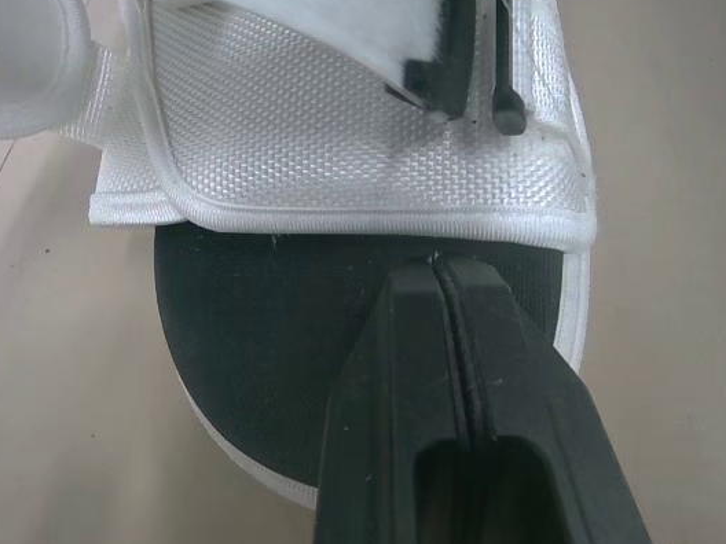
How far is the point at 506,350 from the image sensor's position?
6.4cm

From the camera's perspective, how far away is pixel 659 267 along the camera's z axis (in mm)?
134

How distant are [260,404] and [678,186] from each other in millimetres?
122

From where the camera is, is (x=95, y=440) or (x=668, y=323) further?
(x=95, y=440)

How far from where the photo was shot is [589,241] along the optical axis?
9.7cm

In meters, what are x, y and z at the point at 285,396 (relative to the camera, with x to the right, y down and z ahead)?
(-0.015, 0.024, 0.106)

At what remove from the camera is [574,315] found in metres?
0.102

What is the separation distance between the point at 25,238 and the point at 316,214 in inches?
8.56

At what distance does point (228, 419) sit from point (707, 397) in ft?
0.342

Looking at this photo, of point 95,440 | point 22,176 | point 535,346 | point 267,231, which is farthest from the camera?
point 22,176

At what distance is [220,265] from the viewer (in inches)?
4.62

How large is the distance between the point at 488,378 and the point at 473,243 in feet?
0.125

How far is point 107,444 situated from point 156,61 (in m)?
0.119

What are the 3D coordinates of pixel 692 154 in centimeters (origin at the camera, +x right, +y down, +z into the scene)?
(9.3, -3.3, 14.5)

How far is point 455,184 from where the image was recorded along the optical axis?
0.296 ft

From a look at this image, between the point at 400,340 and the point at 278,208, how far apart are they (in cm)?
4.7

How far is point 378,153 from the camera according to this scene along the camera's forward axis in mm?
97

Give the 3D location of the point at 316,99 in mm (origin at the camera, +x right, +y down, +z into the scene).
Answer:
(-9, -33, 104)

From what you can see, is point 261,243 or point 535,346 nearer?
point 535,346

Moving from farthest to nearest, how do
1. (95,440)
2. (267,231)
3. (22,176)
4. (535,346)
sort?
(22,176)
(95,440)
(267,231)
(535,346)

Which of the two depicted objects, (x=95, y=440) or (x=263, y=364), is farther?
(x=95, y=440)

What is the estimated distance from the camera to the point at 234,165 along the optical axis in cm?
11.0

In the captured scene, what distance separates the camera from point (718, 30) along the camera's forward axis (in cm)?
16.3
